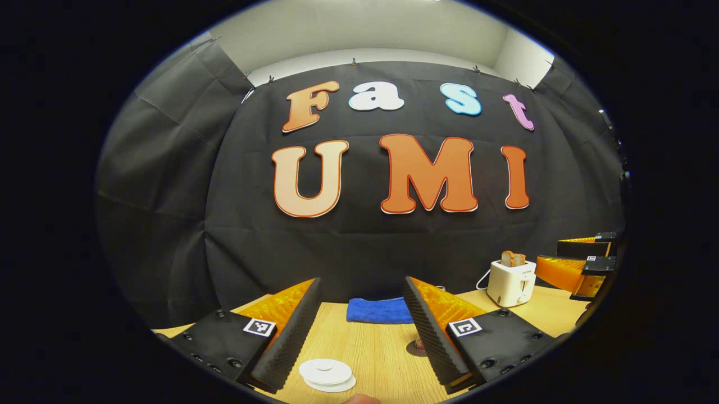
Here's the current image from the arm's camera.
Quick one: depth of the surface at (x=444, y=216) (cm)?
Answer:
56.6cm
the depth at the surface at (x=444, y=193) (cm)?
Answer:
56.1cm
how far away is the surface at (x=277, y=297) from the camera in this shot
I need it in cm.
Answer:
10.2cm
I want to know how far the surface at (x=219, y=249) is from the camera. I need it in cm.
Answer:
56.4cm
